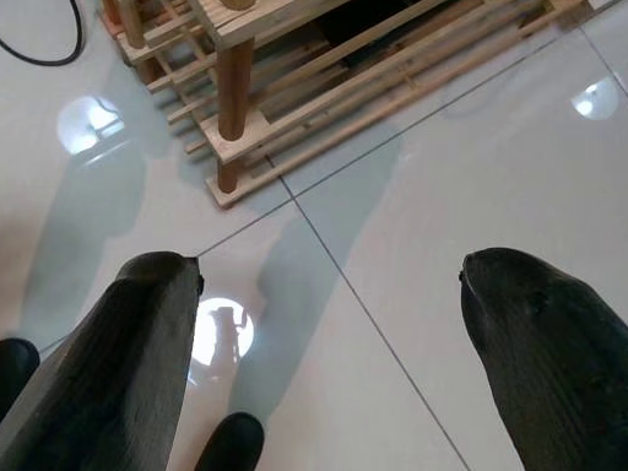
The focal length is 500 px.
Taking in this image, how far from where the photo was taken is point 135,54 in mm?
601

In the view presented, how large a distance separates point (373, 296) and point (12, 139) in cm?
55.4

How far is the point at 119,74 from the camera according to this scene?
696 millimetres

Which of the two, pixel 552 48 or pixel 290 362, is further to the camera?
pixel 552 48

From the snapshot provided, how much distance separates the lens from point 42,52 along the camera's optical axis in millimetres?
681

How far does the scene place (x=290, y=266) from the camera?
69.8 cm

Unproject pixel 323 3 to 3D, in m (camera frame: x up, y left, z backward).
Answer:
(0.130, -0.005, -0.275)

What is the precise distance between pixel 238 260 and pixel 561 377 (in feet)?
2.09

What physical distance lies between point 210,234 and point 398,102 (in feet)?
1.09

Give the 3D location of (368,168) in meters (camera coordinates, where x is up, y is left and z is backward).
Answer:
(0.098, -0.080, -0.737)

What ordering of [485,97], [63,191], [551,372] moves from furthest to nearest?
[485,97] → [63,191] → [551,372]

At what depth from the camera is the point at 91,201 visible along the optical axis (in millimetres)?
666

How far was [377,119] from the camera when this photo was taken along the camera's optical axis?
0.75m

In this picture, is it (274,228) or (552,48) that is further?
(552,48)

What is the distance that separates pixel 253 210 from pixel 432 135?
299 mm

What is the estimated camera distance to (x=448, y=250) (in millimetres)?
736

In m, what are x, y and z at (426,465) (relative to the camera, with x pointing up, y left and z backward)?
(-0.317, -0.153, -0.679)

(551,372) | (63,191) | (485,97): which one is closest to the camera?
(551,372)

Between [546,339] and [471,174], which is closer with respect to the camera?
[546,339]

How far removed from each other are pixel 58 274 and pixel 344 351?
405 mm

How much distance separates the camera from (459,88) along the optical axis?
2.558 feet

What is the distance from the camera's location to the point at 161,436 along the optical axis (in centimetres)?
7.5

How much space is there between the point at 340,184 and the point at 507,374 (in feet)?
2.13
